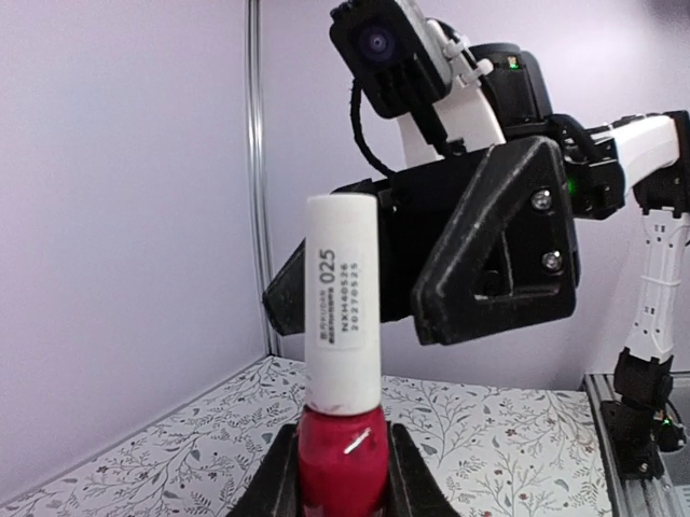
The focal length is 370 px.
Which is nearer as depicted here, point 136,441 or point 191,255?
point 136,441

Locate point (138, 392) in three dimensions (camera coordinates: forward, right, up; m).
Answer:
(0.556, -0.362, -0.248)

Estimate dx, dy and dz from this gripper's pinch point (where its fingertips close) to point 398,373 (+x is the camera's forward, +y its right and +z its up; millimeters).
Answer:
(680, 125, -211)

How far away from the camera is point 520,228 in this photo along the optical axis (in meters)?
0.114

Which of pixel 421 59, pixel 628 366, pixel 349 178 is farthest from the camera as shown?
pixel 349 178

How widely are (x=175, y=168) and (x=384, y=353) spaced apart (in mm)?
578

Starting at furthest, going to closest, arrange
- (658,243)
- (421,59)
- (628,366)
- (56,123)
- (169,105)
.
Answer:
(169,105) > (56,123) > (628,366) > (658,243) > (421,59)

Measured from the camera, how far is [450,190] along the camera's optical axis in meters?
0.140

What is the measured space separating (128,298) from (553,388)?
0.829 meters

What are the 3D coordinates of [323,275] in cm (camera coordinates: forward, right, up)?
(7.1, -0.3, -0.4)

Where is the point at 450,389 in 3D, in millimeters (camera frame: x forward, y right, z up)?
(645, 206, -257)

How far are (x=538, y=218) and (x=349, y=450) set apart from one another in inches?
3.63

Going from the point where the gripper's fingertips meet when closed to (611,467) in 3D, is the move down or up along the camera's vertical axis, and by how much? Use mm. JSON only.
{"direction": "down", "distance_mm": 238}

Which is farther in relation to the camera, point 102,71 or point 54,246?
point 102,71

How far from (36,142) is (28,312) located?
24.6cm

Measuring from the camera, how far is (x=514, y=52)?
7.11 inches

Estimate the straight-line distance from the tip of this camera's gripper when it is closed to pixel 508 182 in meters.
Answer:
0.086

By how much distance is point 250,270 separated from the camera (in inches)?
33.59

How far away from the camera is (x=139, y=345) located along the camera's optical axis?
56.8 centimetres

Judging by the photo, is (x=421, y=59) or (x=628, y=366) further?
(x=628, y=366)

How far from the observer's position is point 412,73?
13.0 cm

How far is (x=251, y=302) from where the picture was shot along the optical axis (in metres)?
0.858

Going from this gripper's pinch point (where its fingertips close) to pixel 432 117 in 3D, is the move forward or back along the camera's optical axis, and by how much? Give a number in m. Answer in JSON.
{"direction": "forward", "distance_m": 0.056}

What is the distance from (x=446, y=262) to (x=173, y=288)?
661mm

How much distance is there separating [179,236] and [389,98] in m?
0.617

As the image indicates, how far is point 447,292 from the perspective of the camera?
3.07 inches

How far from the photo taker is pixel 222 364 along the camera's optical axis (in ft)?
2.479
